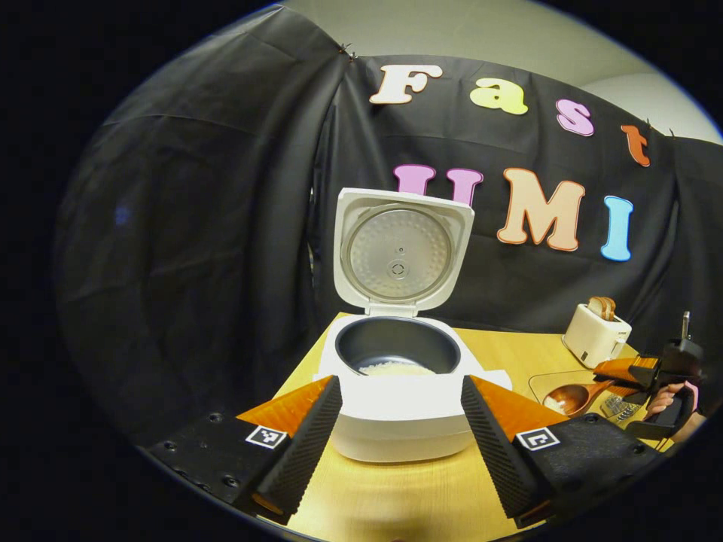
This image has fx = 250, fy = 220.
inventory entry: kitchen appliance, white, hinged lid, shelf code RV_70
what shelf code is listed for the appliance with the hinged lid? shelf code RV_70
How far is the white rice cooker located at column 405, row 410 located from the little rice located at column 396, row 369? Somewhere around 24 cm.
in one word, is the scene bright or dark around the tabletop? bright
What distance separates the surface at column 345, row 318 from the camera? About 43 cm from the camera.
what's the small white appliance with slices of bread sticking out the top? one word toaster
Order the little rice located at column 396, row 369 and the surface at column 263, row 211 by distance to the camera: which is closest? The little rice located at column 396, row 369, by the look of it.
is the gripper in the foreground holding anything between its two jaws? no, its jaws are open with nothing gripped between them.
